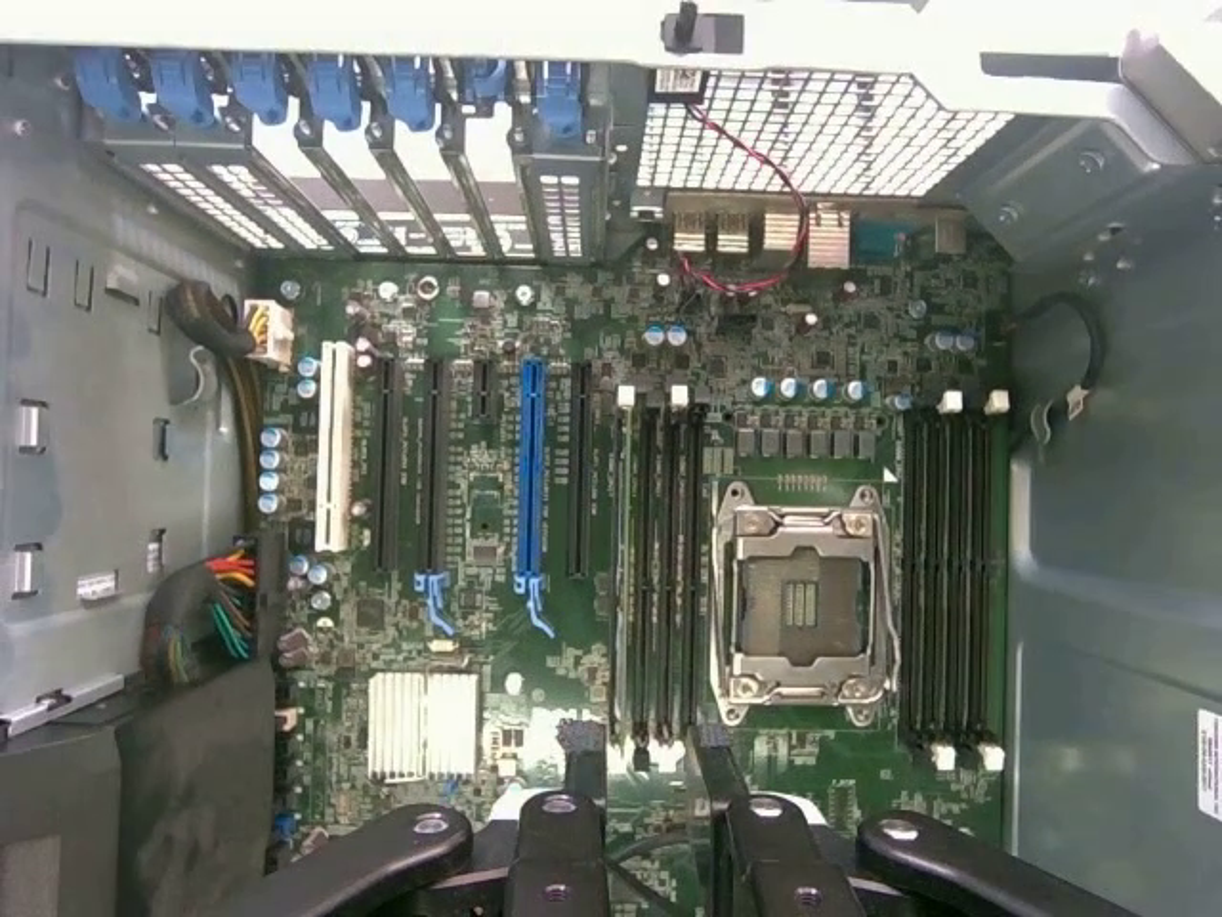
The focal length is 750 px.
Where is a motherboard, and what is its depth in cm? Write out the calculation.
Pixel: (537, 467)
Opposite edges: (291, 548), (1005, 533)
Apparent size = sqrt((1005 - 291)^2 + (548 - 533)^2) = 714 px
Physical size ≈ 30.7 cm
Depth = focal length * physical size / apparent size = 750 * 30.7 / 714 = 32.2 cm
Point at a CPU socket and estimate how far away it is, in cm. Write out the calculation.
Pixel: (804, 625)
Opposite edges: (802, 703), (805, 506)
Apparent size = sqrt((805 - 802)^2 + (703 - 506)^2) = 197 px
Physical size ≈ 8.3 cm
Depth = focal length * physical size / apparent size = 750 * 8.3 / 197 = 31.6 cm
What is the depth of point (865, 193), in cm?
28.9
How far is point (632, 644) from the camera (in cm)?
31.9
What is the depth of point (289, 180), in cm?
24.0
